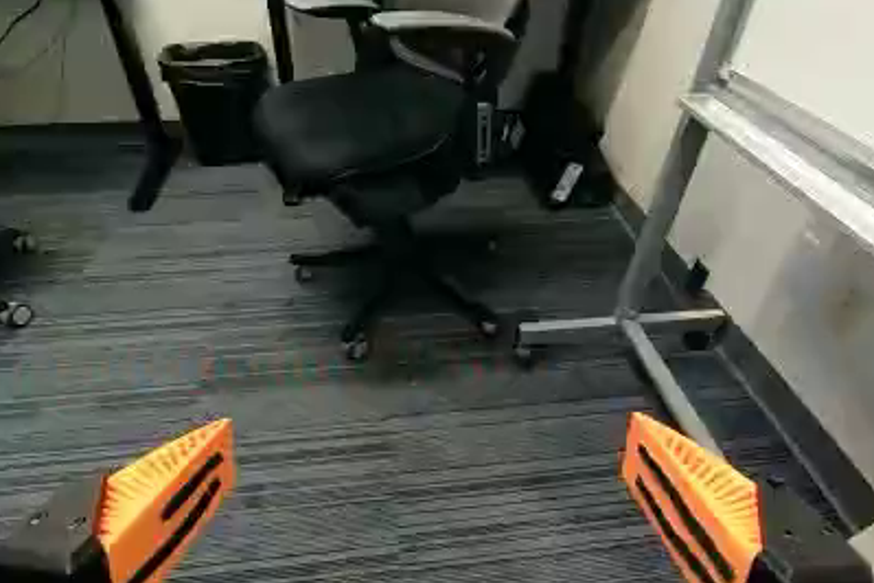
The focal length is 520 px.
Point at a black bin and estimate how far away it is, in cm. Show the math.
Position in the image: (215, 97)
Edges: (212, 42), (218, 164)
Size in the image = sqrt((218 - 212)**2 + (164 - 42)**2) = 122 px
Physical size ~ 46.3 cm
Depth = focal length * physical size / size in the image = 520 * 46.3 / 122 = 197.3 cm
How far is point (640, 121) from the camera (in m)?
1.679
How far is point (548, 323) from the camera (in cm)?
127.5
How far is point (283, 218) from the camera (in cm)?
184.6
